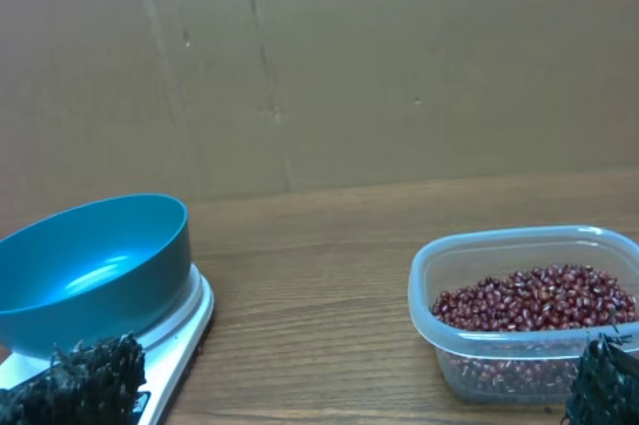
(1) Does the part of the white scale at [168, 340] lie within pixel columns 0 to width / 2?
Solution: yes
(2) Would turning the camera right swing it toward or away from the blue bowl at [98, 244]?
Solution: away from
